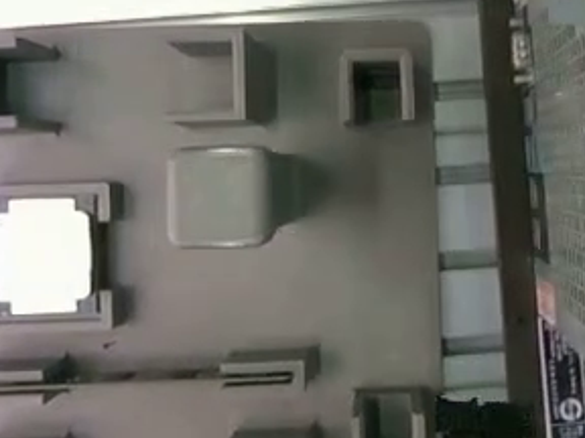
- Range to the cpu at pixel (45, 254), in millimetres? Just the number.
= 374
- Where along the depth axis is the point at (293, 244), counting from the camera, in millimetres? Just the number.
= 375
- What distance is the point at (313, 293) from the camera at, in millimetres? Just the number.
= 375
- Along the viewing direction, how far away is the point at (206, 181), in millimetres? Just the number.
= 236
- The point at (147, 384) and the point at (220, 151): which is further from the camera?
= point at (147, 384)
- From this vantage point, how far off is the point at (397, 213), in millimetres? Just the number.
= 368
